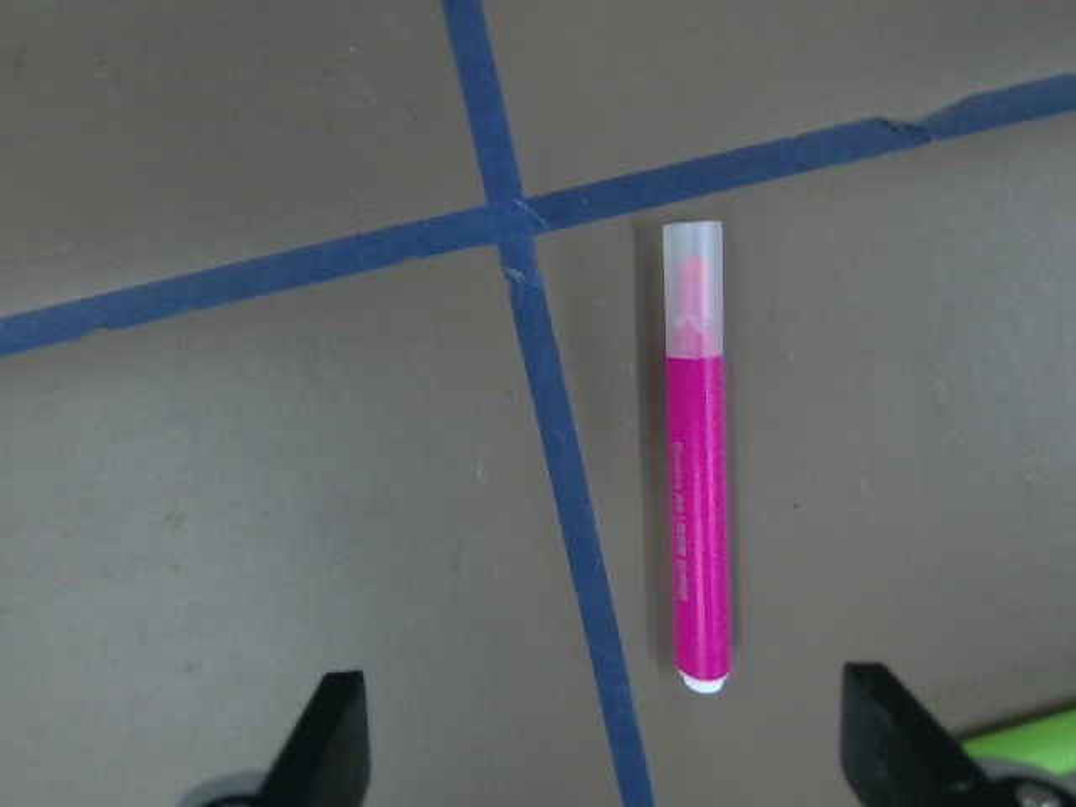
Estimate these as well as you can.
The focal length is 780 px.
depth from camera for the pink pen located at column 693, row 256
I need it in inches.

8.0in

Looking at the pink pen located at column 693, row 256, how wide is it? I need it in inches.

0.6in

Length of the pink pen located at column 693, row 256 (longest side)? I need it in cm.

13.3cm

